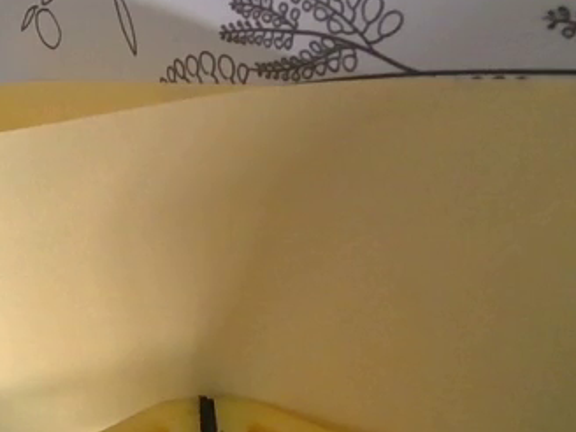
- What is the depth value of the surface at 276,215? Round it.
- 0.08 m
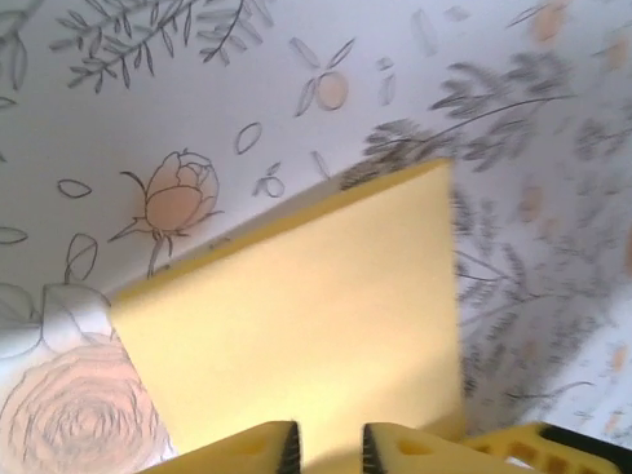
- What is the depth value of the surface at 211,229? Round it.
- 0.12 m
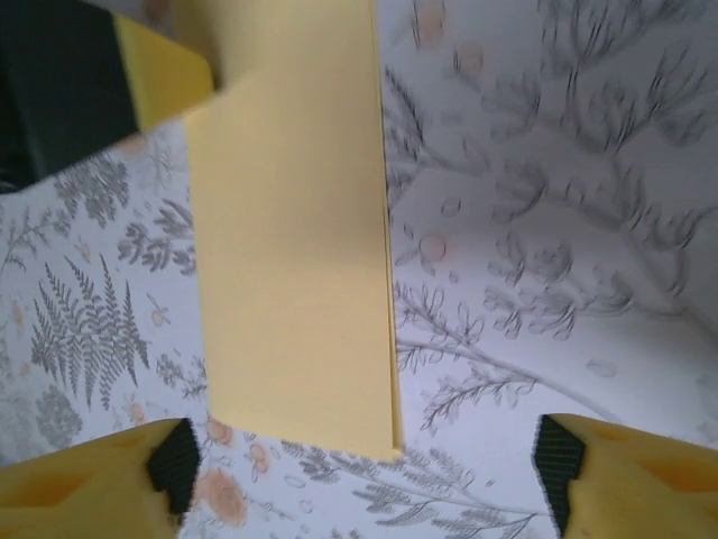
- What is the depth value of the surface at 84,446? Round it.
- 0.08 m
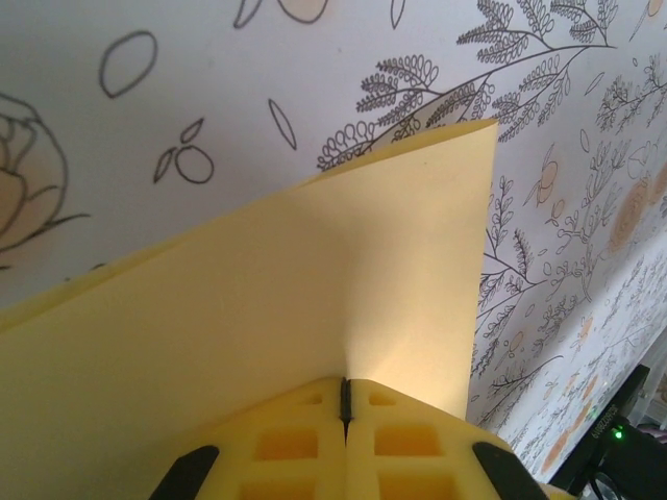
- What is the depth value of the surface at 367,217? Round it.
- 0.08 m
